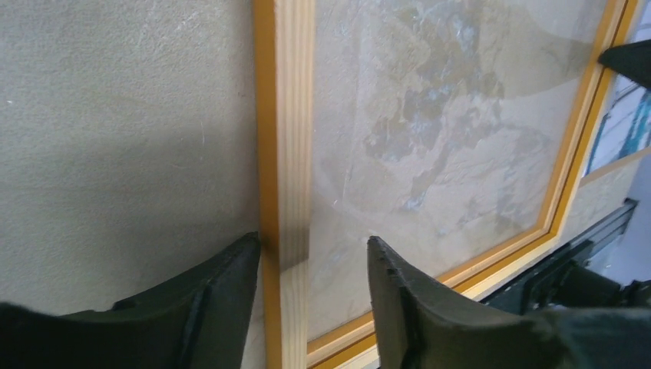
Operator: Please determine whether point (621, 299) is closer to the camera than point (300, 252).
Robot: No
Operator: what is distance of point (35, 224) to the camera
Tell me briefly.
Robot: Somewhere near 4.0 inches.
Operator: depth check: point (394, 164) vs point (361, 337), which is farther
Tell me briefly.
Robot: Point (361, 337) is more distant.
Operator: What depth would a depth sensor at the camera report for point (507, 177)? Tell me briefly.
Robot: 10.8 inches.
Operator: If I'm looking through this camera, how far away is point (441, 238)? Tell me briefly.
Robot: It's 9.6 inches away.
